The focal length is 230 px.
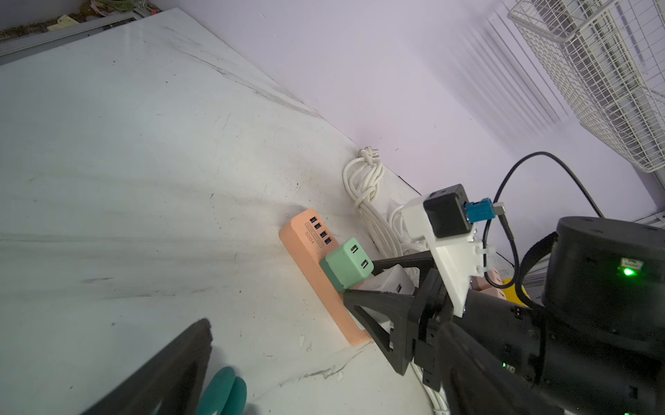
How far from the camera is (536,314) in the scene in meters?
0.178

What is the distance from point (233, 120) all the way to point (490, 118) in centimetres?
49.5

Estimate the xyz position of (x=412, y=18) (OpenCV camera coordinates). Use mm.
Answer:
(140, -287, 383)

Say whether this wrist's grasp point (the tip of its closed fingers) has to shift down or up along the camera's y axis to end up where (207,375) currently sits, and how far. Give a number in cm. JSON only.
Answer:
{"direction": "down", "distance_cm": 7.8}

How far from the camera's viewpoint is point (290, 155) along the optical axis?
0.389 metres

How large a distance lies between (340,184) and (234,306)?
268mm

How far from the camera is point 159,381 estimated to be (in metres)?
0.067

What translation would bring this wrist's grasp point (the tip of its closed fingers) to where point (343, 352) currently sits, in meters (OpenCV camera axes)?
(0.018, 0.107, 0.170)

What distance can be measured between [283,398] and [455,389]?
0.586 feet

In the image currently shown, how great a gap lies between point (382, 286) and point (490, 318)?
89 mm

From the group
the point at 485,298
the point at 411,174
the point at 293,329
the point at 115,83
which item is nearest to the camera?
the point at 485,298

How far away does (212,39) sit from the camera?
420 mm

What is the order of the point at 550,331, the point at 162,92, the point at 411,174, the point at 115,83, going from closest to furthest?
the point at 550,331
the point at 115,83
the point at 162,92
the point at 411,174

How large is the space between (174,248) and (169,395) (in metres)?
0.172

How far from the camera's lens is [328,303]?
0.275 metres

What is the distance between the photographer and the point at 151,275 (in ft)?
0.649

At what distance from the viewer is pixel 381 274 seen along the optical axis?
0.259 metres

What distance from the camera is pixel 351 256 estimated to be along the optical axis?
24.1cm

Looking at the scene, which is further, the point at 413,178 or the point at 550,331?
the point at 413,178

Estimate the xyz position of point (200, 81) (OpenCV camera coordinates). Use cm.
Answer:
(-19.1, -17.3, 35.1)

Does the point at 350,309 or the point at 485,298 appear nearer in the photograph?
the point at 485,298

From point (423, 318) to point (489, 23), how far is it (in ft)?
1.473

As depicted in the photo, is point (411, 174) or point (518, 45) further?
point (411, 174)

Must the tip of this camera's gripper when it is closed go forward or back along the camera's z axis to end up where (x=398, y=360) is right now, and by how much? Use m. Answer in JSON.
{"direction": "forward", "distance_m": 0.115}

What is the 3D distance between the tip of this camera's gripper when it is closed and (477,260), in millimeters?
137

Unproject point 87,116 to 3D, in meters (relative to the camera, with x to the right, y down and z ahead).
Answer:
(-0.239, -0.082, 0.232)

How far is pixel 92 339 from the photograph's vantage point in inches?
6.30
